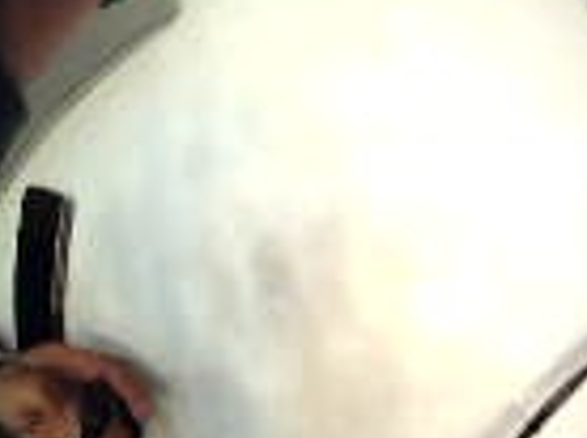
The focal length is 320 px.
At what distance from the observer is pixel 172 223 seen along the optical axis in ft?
0.685

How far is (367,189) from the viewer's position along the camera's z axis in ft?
0.603

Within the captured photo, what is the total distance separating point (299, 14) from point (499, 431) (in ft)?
1.031

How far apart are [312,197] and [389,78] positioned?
0.093 metres

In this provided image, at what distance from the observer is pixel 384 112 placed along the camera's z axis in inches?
7.43

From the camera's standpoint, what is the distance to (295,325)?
183mm

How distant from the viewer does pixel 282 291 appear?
7.35 inches

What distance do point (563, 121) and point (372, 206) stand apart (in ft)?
0.485

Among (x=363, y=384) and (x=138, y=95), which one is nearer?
(x=363, y=384)

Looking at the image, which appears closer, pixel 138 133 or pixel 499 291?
pixel 499 291

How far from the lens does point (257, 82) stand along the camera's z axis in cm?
21.1

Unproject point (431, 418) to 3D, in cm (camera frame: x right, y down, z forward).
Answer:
(7.2, 11.9, 15.8)

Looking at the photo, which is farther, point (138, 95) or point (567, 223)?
point (138, 95)

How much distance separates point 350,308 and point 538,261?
4.55 inches

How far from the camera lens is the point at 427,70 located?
0.186 m

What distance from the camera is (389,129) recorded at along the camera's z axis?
0.187 metres

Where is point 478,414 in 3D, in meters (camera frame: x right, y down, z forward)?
(0.100, 0.120, 0.151)

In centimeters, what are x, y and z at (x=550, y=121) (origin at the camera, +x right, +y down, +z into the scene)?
(16.8, -6.5, 16.2)

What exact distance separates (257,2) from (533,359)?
319 millimetres

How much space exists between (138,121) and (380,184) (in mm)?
181

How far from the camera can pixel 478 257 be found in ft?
0.538
